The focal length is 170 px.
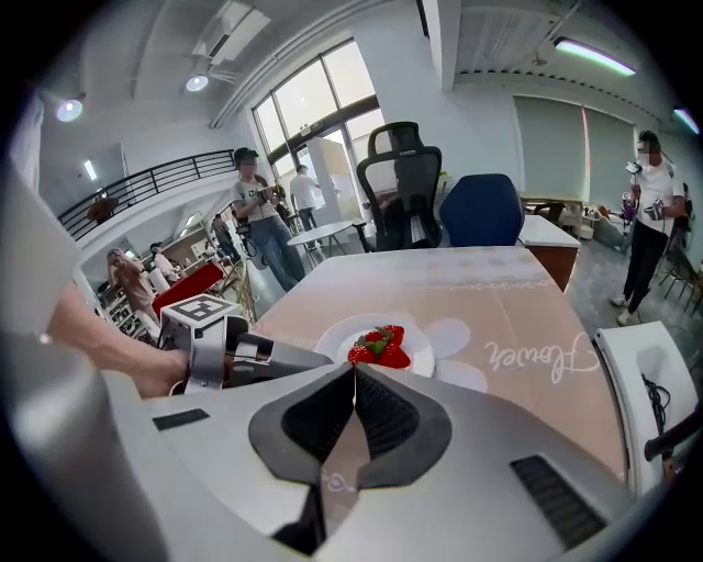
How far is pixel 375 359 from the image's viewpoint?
17.4 cm

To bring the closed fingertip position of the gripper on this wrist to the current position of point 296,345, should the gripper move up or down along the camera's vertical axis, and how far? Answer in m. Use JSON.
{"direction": "down", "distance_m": 0.061}

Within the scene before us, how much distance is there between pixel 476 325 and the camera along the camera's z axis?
207mm

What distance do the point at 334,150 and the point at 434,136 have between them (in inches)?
73.33

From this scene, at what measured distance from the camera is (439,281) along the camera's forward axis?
0.32 meters

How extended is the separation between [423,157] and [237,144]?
238.15 inches

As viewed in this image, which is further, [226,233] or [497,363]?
[226,233]

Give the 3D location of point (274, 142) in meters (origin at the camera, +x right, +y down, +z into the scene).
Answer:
(-2.281, -3.932, 3.564)

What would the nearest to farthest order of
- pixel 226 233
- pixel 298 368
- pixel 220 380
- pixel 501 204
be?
1. pixel 220 380
2. pixel 298 368
3. pixel 501 204
4. pixel 226 233

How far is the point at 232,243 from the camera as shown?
435.7 cm

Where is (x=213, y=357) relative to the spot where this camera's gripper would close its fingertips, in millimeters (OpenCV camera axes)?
(-104, 6, -7)

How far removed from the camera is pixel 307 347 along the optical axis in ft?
0.88

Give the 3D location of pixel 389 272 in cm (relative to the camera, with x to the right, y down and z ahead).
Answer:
(8.4, -2.2, 40.2)

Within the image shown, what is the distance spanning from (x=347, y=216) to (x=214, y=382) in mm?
3244

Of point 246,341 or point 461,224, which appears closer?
point 246,341

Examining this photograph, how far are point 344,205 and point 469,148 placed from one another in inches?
100.79

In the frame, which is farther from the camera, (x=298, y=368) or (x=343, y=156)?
(x=343, y=156)

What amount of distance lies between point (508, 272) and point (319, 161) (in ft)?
10.02

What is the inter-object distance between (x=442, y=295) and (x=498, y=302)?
0.10 m

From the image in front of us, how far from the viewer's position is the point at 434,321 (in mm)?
241

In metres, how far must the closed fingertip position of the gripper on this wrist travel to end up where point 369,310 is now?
0.20

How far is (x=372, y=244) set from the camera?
1.23 m

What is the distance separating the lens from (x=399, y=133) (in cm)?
65.6

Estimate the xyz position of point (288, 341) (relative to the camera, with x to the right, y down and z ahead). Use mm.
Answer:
(-127, 114, 291)

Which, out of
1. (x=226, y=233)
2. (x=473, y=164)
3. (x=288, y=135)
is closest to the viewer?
(x=473, y=164)

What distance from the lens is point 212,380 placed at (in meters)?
0.09

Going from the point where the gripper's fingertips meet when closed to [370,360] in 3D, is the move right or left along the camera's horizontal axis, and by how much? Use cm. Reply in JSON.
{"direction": "right", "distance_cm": 2.4}
